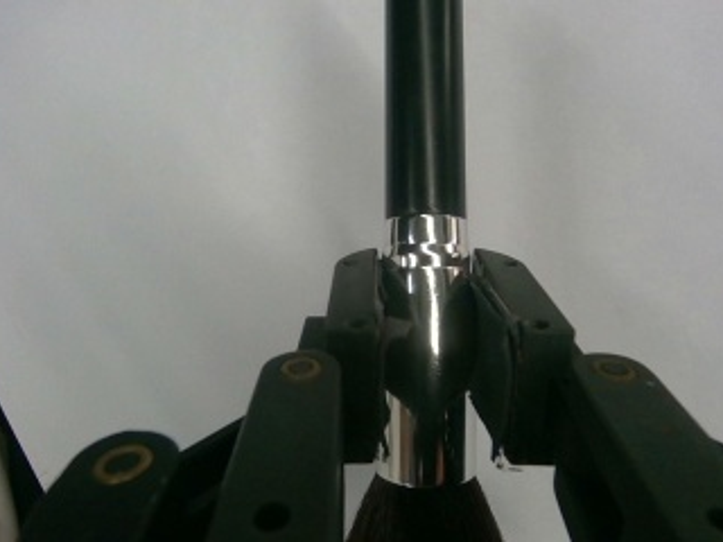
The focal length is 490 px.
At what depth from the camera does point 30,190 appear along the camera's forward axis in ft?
0.60

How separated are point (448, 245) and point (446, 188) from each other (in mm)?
10

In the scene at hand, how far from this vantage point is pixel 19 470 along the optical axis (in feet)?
0.61

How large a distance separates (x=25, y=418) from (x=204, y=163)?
108 millimetres

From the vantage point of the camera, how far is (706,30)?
0.17m

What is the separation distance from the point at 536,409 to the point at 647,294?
0.363 ft

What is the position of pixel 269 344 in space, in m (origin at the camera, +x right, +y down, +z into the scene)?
(-0.031, 0.025, 0.170)

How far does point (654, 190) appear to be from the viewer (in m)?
0.16

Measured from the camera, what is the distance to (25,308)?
0.587 feet

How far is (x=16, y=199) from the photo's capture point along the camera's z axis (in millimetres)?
184

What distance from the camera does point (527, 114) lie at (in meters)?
0.17

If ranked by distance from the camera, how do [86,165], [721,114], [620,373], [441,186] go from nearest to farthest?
[620,373] < [441,186] < [721,114] < [86,165]

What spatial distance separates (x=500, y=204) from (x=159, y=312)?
125 millimetres

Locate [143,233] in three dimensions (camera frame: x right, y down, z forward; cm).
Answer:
(-7.8, -1.3, 17.8)

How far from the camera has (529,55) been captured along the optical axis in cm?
17.2

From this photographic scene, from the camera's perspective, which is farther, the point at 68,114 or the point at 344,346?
the point at 68,114

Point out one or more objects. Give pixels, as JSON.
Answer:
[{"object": "brush", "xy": [423, 136]}]

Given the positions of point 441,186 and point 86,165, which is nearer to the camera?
point 441,186
